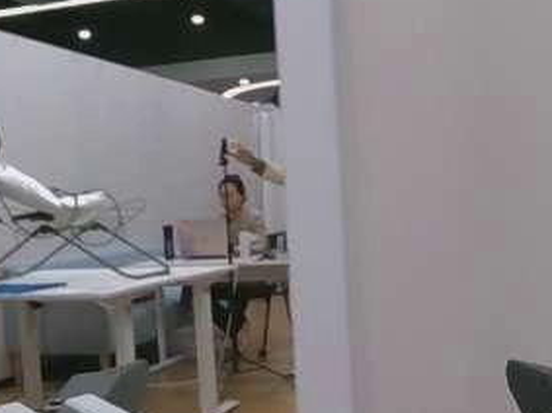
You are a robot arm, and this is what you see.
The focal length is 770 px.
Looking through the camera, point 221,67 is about 6.59 m away.
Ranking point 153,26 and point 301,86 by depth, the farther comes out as point 153,26.
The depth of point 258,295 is 4.64 m.
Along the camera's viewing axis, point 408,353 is 0.66 m out.
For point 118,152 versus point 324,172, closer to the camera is point 324,172.
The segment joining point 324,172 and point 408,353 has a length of 0.17 m.
